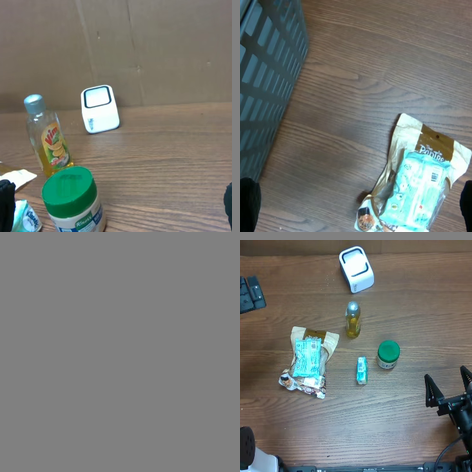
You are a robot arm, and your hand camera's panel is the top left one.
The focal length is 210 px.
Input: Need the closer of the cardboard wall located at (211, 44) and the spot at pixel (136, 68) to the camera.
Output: I'd say the cardboard wall located at (211, 44).
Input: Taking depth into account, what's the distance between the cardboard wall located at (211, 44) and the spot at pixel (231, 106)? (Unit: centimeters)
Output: It comes to 16.8 centimeters.
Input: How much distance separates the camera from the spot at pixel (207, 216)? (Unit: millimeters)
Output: It's 273 millimeters away.
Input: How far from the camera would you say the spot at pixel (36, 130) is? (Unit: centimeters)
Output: It's roughly 36.6 centimeters from the lens.
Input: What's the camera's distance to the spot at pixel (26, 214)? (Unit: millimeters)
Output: About 291 millimeters from the camera.
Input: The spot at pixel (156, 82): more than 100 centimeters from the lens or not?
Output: No.
